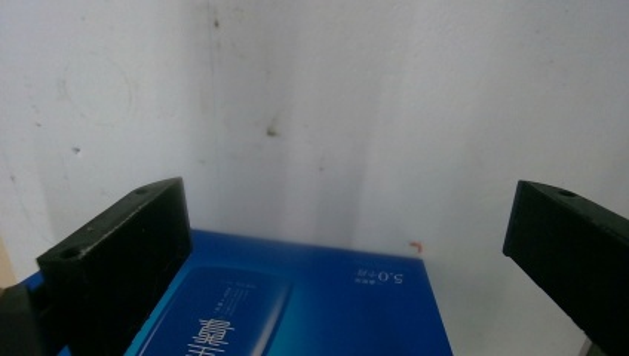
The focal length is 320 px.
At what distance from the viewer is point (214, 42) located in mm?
206

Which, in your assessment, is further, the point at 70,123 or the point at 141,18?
the point at 70,123

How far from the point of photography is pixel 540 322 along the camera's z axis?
0.255 meters

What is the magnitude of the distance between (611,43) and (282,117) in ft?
0.650

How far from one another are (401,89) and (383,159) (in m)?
0.047

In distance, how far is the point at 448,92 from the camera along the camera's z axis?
0.201 m

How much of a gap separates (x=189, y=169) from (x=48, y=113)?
0.112 m

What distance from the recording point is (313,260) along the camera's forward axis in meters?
0.229

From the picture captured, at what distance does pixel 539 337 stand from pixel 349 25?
0.282 m

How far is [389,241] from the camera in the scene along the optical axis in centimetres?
24.2

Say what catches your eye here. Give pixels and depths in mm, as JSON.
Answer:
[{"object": "box", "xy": [312, 304], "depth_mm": 187}]

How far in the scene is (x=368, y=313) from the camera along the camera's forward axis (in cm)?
18.5

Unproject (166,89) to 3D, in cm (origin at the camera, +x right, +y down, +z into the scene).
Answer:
(-10.2, -6.1, 22.1)

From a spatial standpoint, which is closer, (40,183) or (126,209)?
(126,209)

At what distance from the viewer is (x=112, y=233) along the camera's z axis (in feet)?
0.219

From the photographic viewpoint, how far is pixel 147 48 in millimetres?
212

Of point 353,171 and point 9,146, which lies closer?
point 353,171

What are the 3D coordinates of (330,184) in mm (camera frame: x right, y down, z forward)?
(11, 5, 232)
